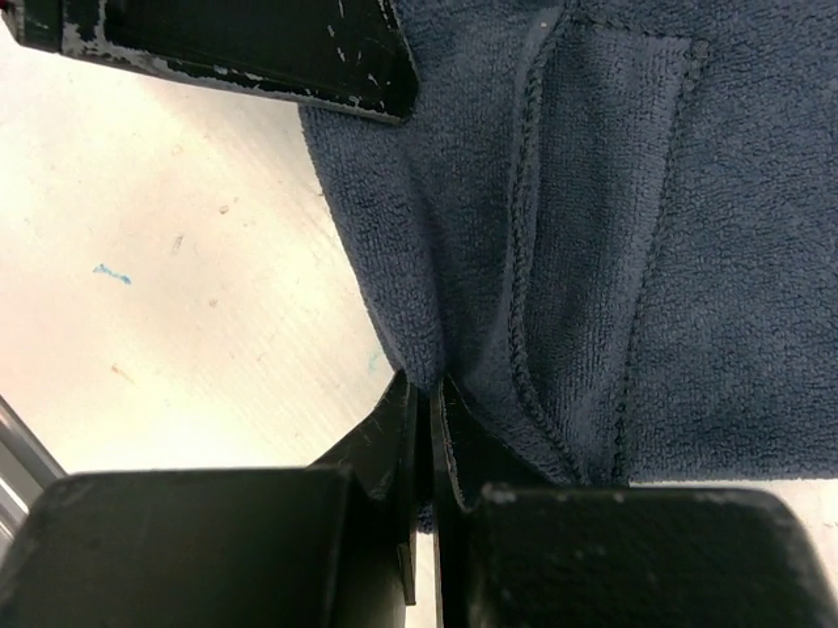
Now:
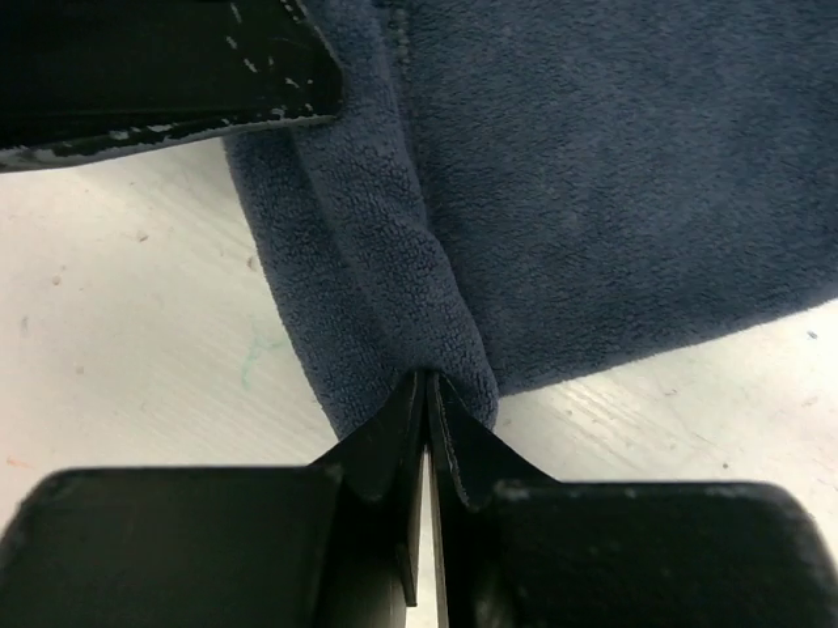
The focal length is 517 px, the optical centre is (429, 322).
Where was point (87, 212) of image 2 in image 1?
[278, 152]
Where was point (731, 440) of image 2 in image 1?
out of view
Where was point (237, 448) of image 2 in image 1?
[339, 429]
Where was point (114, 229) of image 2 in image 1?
[299, 176]
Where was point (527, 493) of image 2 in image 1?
on the gripper
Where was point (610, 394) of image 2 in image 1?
hidden
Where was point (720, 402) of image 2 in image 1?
out of view
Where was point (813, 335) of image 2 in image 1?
out of view
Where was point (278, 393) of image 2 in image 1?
hidden
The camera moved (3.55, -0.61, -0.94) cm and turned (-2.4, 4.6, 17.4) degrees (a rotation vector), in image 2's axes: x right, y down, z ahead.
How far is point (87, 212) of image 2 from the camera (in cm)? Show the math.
Same point in image 1: (278, 152)
Lens distortion: small
Without the rotation = (278, 152) rotated by (2.4, -4.6, -17.4) degrees = (180, 184)
Shift in x = 180 - 87 = 93 px
Pixels from centre = 180 - 429 = -249 px
Depth = (focal length × move right - pixels from centre × move ahead) / shift = (517 × 3.55 - (-249) × (-0.94)) / 93 = (1835.35 - 234.06) / 93 = 1601.29 / 93 = 17.2 cm
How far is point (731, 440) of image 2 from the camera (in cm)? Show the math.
Same point in image 1: out of view, so can't triangulate
Depth ≈ 16.5 cm
